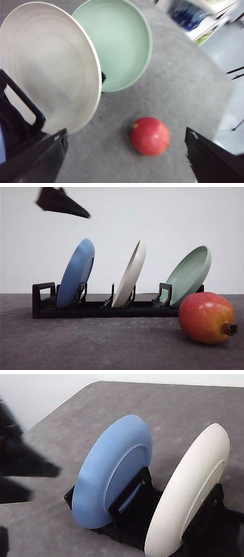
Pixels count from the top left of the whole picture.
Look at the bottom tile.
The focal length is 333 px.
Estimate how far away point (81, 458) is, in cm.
79.3
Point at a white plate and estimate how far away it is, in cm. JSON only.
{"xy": [191, 487], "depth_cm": 36.6}
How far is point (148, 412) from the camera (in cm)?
86.0
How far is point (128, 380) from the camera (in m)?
1.044
